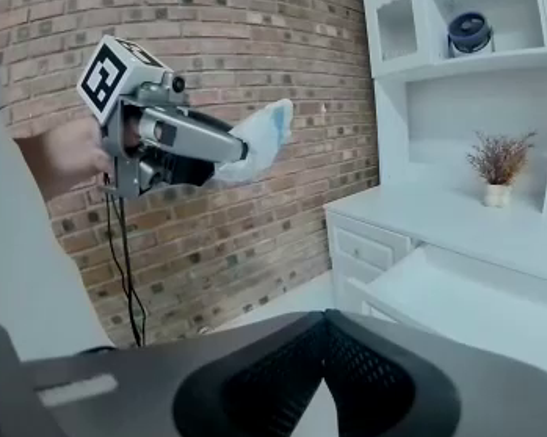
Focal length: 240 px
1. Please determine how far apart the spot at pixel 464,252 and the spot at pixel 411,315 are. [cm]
26.5 centimeters.
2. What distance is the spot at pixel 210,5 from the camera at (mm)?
642 millimeters.
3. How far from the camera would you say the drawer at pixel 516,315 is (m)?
0.341 meters.
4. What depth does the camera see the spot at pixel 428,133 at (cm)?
95.3 centimeters.
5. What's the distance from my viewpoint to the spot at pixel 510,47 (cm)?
46.8 centimeters.
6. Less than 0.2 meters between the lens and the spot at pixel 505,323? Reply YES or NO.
NO.
